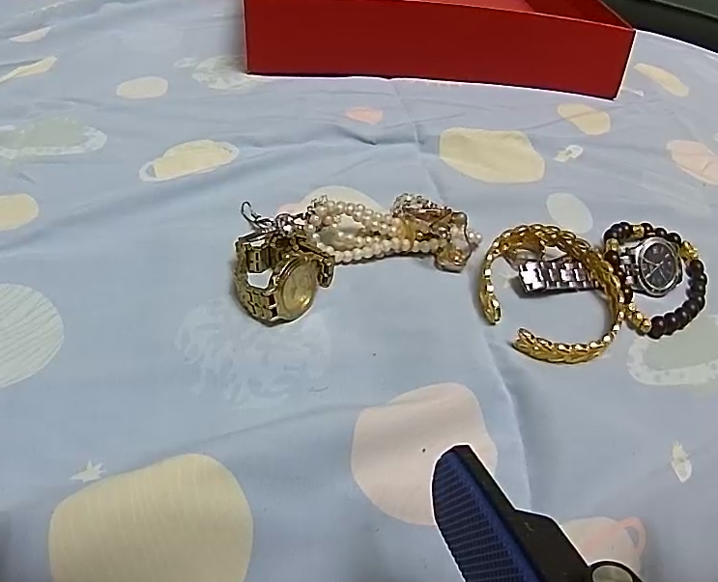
the light blue patterned cloth near 20,250 depth value: 209 millimeters
proximity winner the empty red box near 428,4 vs the silver watch near 655,264: The silver watch
the spot at pixel 2,21 depth value: 379 millimeters
depth of the spot at pixel 303,357: 192 millimeters
the gold watch near 278,281 depth (from camera): 196 millimeters
